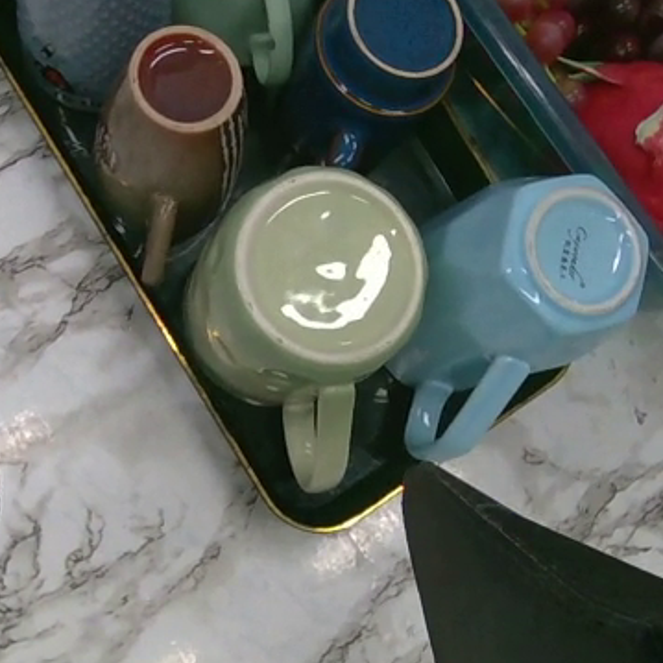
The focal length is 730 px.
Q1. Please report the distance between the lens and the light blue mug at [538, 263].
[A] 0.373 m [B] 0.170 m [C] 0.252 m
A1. C

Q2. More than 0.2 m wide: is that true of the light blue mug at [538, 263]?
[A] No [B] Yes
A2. A

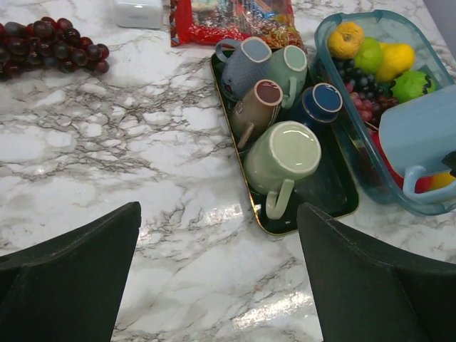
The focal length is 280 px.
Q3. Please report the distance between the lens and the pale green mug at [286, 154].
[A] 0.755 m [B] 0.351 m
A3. B

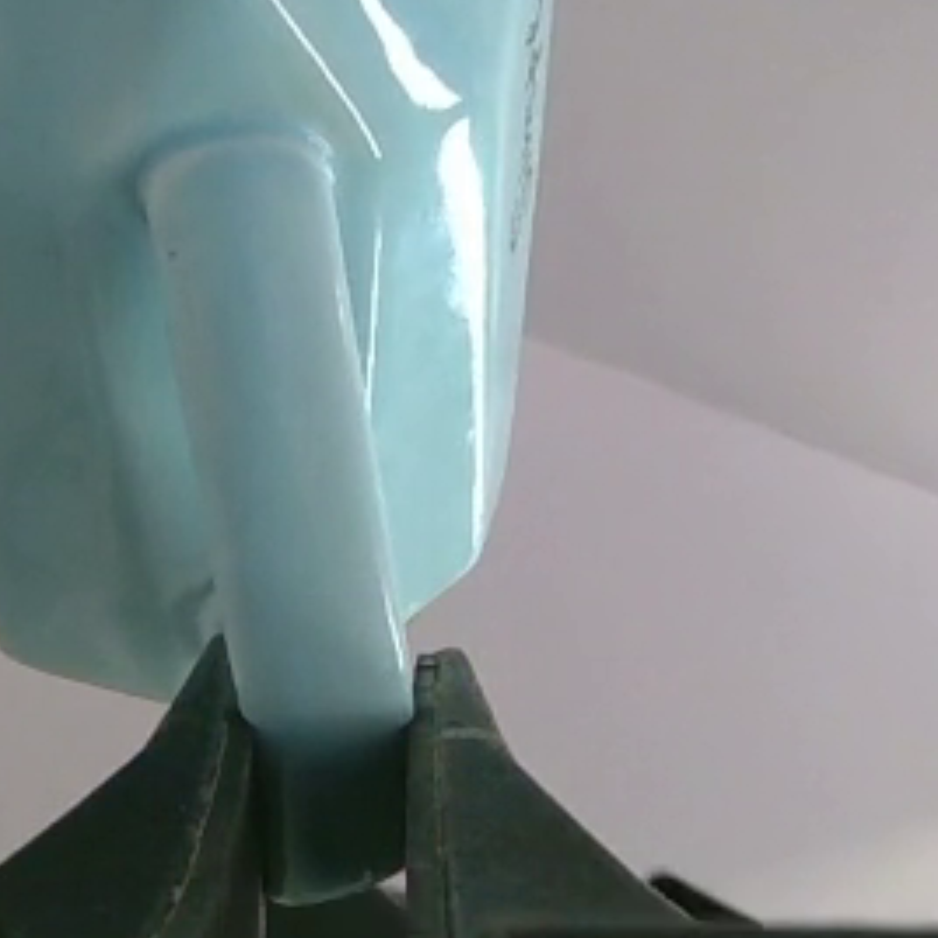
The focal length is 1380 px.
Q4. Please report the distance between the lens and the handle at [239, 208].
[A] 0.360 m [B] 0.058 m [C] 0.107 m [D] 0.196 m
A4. C

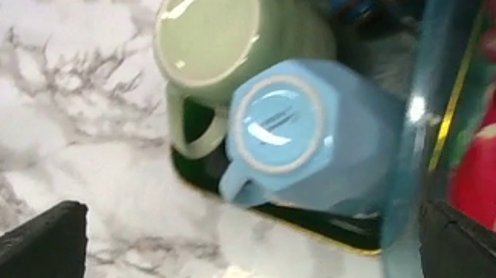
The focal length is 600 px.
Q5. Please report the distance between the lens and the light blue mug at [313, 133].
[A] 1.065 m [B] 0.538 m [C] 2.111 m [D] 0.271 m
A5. D

